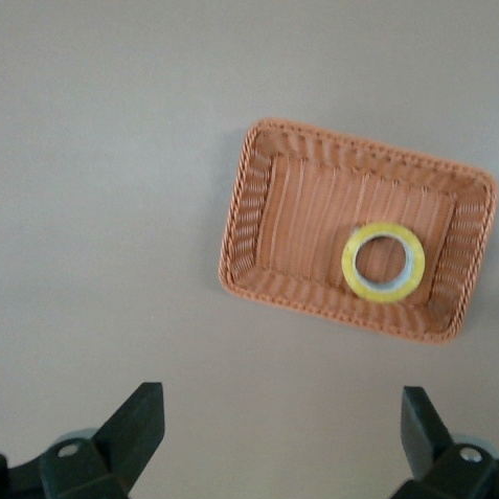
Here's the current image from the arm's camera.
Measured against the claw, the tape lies right.
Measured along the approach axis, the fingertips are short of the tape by 0.398 meters.
